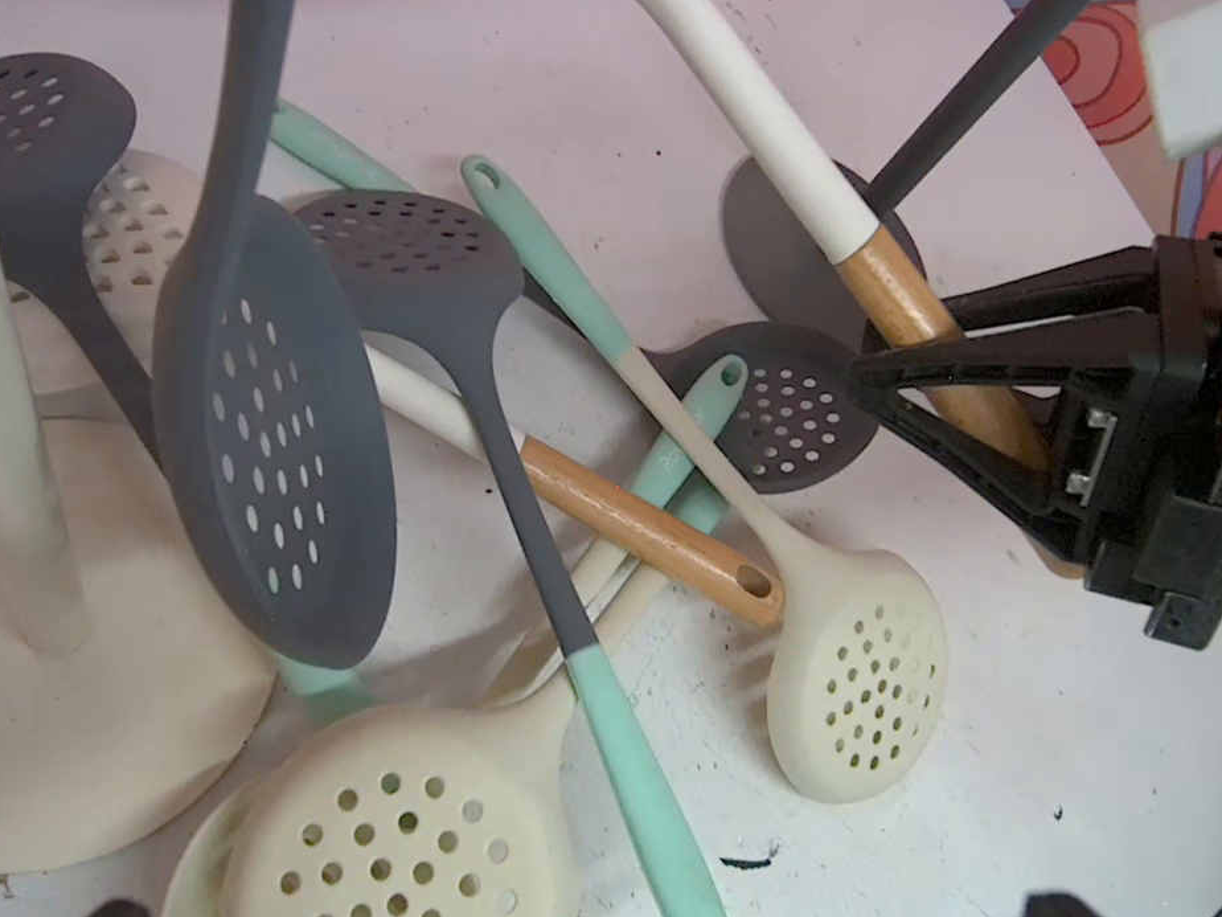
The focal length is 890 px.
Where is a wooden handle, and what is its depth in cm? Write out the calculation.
Position in the image: (688, 555)
Opposite edges: (522, 459), (781, 609)
Size in the image = sqrt((781 - 522)^2 + (609 - 459)^2) = 299 px
Actual size ≈ 11.7 cm
Distance from the camera = focal length * actual size / size in the image = 890 * 11.7 / 299 = 34.8 cm
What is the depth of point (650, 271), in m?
0.46
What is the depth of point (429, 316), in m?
0.32
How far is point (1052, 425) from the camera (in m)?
0.26
